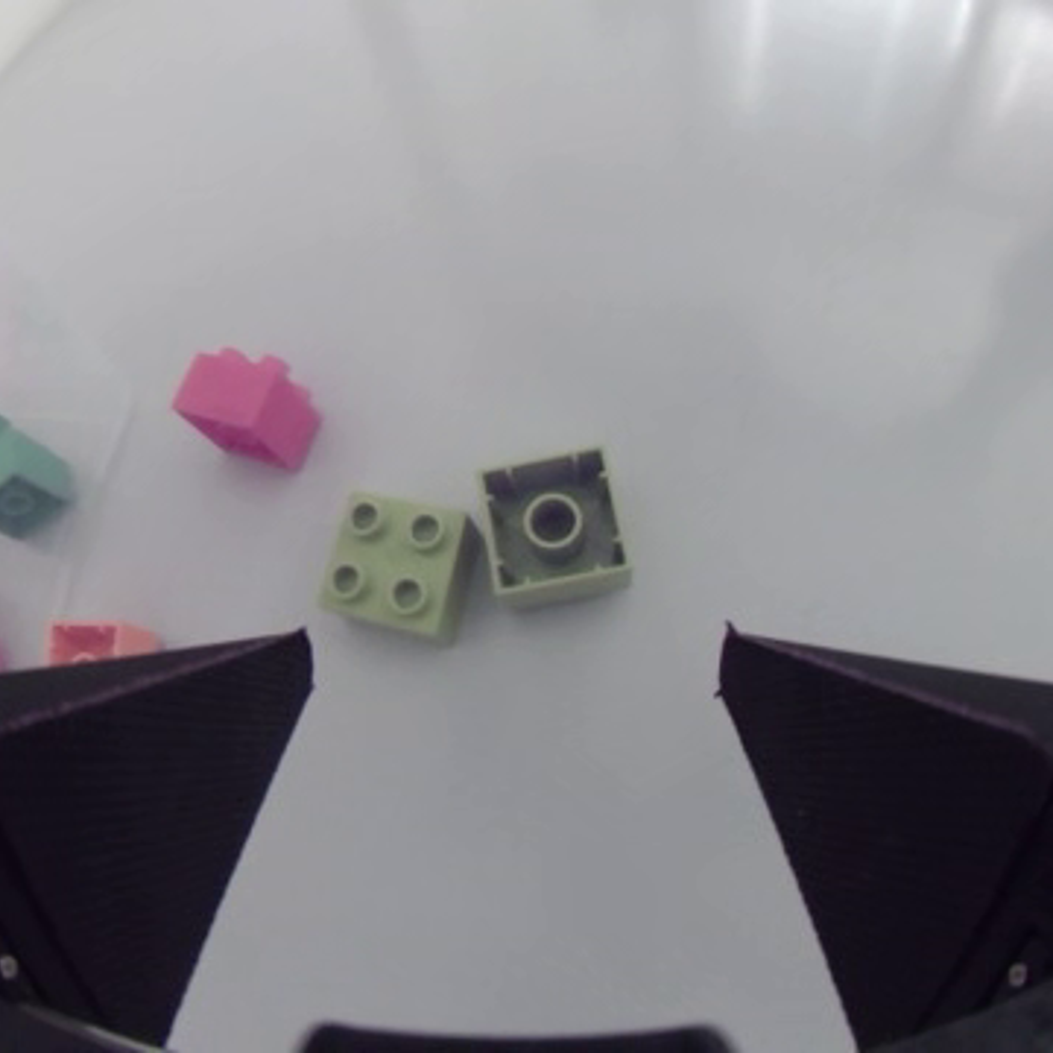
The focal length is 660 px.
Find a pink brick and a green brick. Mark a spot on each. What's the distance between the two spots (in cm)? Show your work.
Pink brick: at (238, 399), depth ≈ 16.8 cm
Green brick: at (396, 586), depth ≈ 15.2 cm
Difference in the image plane ≈ 6.6 cm
Depth difference = 16.8 − 15.2 = 1.6 cm
Distance = √(difference in the image plane² + depth difference²) = √(6.6² + 1.6²) = 6.8 cm
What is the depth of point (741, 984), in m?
0.12
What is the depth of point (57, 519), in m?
0.20
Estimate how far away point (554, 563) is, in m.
0.15
